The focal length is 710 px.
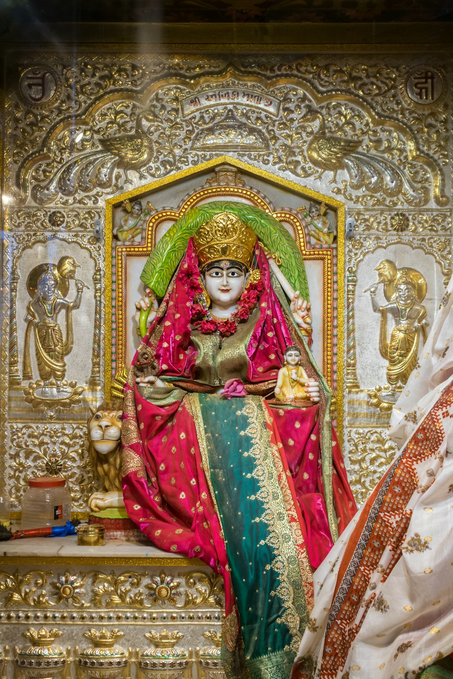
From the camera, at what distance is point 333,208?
5.47 m

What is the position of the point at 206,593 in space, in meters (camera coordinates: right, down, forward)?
(-0.11, 1.36, 3.82)

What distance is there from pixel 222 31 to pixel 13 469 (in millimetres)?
3631

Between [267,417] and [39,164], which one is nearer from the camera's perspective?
[267,417]

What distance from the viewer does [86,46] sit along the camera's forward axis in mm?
5418

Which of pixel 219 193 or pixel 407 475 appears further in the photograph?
pixel 219 193

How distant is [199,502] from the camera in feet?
13.1

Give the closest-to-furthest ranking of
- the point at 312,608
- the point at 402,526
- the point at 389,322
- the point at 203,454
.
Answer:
the point at 402,526 → the point at 312,608 → the point at 203,454 → the point at 389,322

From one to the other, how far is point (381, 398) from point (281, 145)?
2.07 m

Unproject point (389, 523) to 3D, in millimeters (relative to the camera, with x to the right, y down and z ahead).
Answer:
(628, 710, 2752)

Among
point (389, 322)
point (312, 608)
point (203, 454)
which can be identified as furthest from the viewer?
point (389, 322)

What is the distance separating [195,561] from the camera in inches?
150

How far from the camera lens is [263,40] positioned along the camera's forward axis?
5418 millimetres

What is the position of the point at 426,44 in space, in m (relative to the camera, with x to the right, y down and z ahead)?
(1.52, -2.23, 5.39)

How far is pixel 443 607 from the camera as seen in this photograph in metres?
2.52

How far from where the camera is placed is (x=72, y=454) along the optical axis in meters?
5.26

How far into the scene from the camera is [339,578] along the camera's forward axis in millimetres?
2873

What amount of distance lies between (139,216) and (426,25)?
257cm

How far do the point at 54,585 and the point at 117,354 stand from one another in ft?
6.16

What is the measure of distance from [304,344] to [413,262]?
123 cm

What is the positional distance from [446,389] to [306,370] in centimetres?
206

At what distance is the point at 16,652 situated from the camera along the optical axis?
3.88 m

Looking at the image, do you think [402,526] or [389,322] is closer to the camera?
[402,526]
